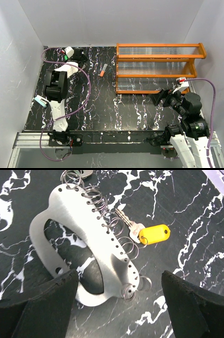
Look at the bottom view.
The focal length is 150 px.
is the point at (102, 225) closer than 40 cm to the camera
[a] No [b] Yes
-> b
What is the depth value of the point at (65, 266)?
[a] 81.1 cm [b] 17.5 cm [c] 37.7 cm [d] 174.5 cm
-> b
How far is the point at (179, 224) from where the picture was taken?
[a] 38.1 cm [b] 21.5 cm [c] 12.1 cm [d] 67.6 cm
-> b
